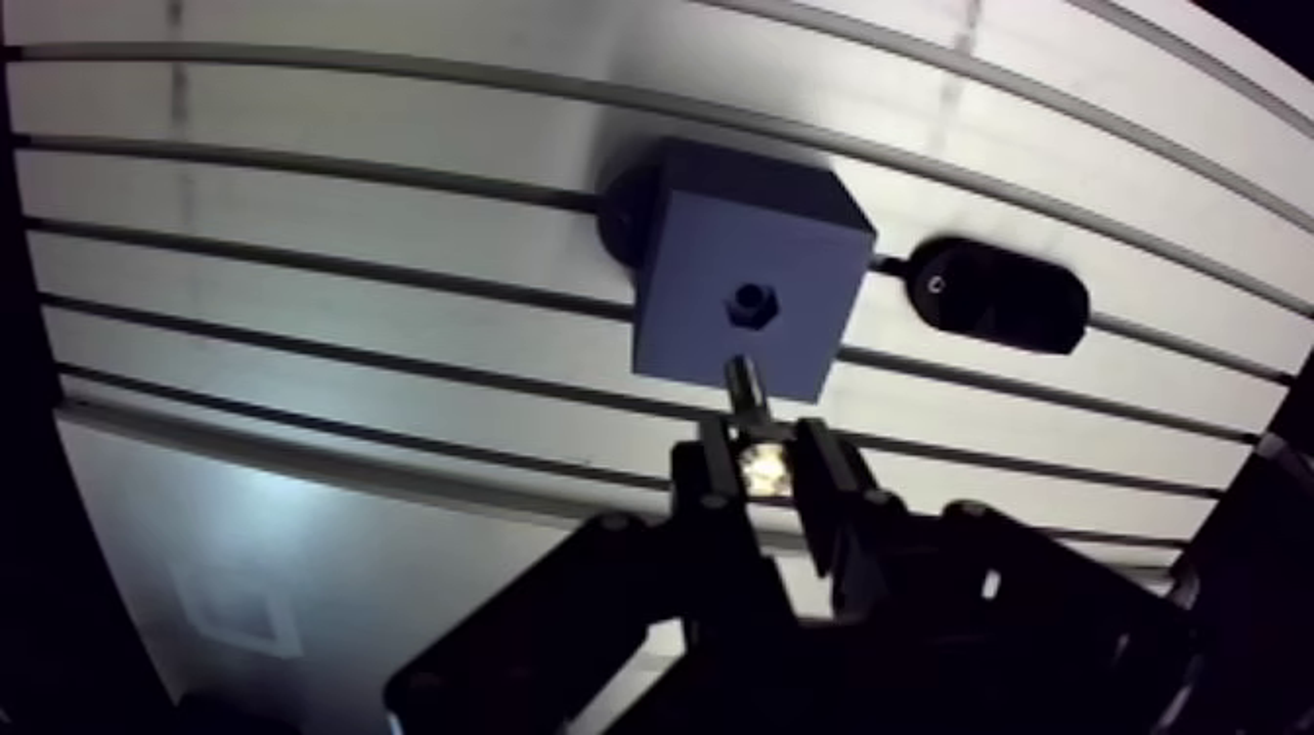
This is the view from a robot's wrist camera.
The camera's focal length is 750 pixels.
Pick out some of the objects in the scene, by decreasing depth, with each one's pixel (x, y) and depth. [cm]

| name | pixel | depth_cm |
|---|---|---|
| black oval device | [955, 284] | 32.2 |
| blue-gray block | [761, 259] | 25.7 |

